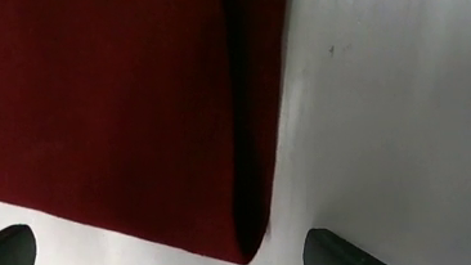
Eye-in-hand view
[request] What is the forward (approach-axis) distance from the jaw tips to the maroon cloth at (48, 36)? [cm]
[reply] Approx. 5.1 centimetres.
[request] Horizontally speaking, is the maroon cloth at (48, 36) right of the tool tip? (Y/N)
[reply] N.
